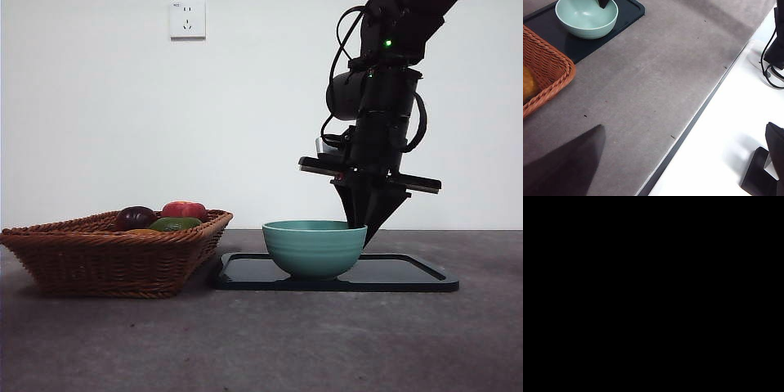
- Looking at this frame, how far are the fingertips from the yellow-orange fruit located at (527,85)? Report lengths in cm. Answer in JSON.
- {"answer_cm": 34.7}
